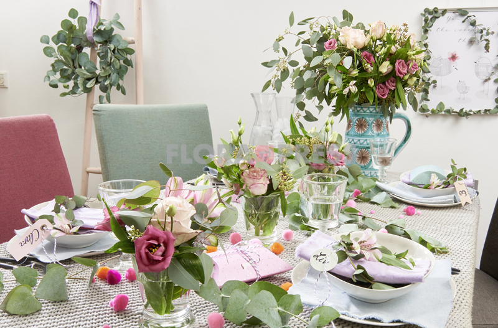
the flower bouquet @ (350, 65) depth estimate - 51.0 inches
camera-to-point (5, 154) distance - 52.1 inches
estimated depth of the lavender cloth napkin @ (369, 265) - 28.8 inches
the clear drinking glass @ (112, 199) depth value - 33.8 inches
depth to the shallow white bowl @ (392, 247) - 33.3 inches
excess range of point (149, 143) relative to point (154, 266) - 44.3 inches
depth to point (4, 158) - 51.9 inches
